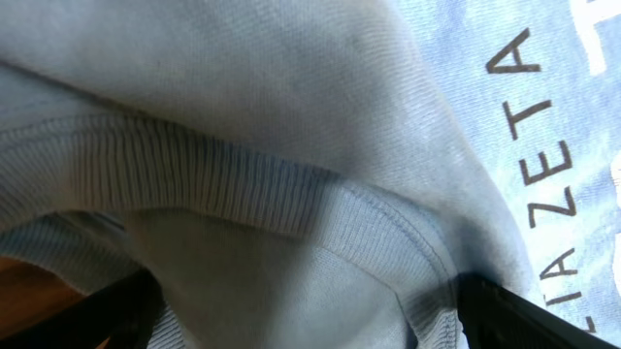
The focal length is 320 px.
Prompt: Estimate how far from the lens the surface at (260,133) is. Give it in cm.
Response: Roughly 6.6 centimetres.

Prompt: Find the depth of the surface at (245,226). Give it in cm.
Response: Roughly 7.5 centimetres.

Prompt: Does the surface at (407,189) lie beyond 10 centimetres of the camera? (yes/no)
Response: No.

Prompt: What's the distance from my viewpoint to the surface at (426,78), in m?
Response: Roughly 0.070 metres.

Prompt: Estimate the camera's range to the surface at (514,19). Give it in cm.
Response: Roughly 7.6 centimetres.

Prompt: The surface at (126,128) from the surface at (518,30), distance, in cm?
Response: Roughly 9.4 centimetres.

